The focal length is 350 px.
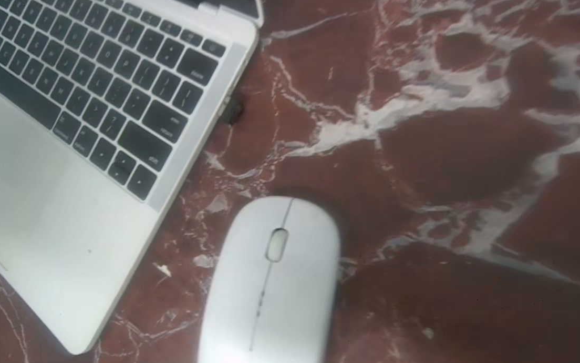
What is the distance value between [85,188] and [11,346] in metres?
0.114

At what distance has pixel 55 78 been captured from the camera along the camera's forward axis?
254mm

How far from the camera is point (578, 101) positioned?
16.7 centimetres

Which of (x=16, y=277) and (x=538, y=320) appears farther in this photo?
(x=16, y=277)

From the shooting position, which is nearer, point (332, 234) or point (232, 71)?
point (332, 234)

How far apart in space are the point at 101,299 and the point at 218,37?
0.531 feet

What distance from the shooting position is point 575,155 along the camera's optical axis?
0.163m

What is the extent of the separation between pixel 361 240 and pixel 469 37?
0.362 ft

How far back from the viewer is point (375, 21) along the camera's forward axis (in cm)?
20.3

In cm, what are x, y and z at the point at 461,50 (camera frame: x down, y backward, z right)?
(-6.1, -18.7, 8.6)

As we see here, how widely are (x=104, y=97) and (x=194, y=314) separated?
0.147 metres

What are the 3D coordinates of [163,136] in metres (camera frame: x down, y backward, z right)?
(-0.025, -0.215, -0.078)

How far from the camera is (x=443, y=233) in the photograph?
0.170 meters

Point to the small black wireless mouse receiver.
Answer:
(234,108)

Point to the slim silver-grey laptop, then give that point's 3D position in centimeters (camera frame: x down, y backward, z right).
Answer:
(12, 174), at (-0.4, -24.8, -20.1)

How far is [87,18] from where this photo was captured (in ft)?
0.842

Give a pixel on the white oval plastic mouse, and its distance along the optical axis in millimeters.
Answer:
[270,322], 157 millimeters

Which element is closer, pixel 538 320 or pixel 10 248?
pixel 538 320

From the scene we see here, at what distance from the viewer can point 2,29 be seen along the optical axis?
0.284 meters

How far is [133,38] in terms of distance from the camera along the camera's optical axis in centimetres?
23.9
